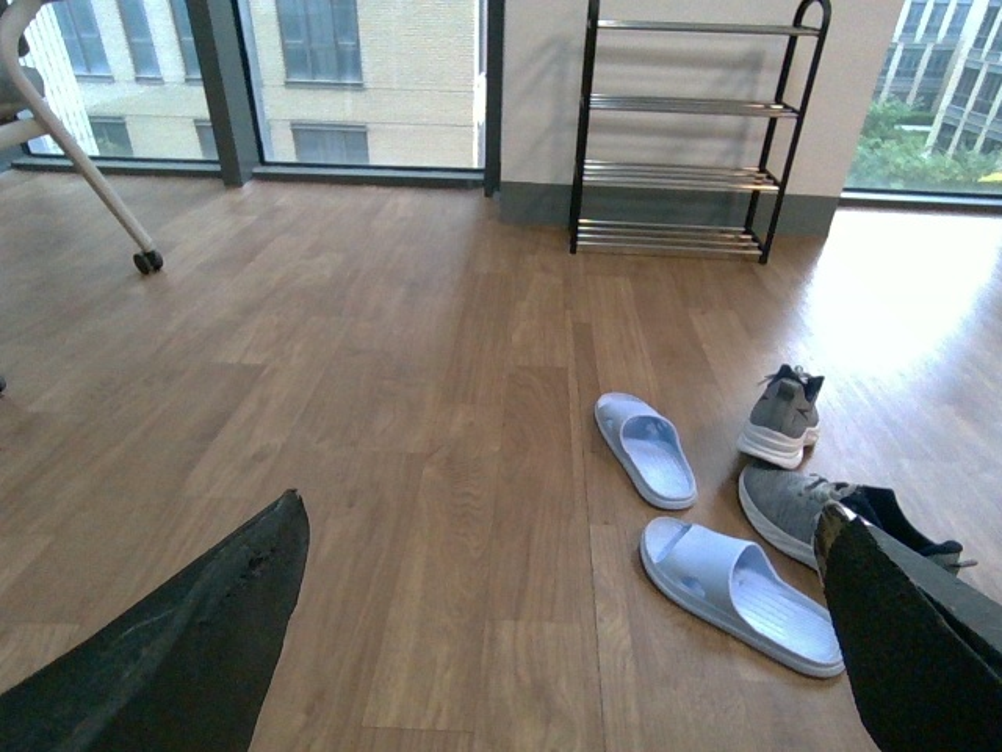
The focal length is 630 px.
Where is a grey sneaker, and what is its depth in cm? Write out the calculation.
Location: (780, 426)
Edge pixels: (767, 459), (809, 375)
Apparent span = √((809 - 767)² + (459 - 375)²) = 94 px
Real span ≈ 13.8 cm
Depth = focal length × real span / apparent span = 630 × 13.8 / 94 = 92.5 cm
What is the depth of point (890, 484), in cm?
86.9
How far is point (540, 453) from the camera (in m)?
0.913
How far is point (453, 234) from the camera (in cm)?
173.2
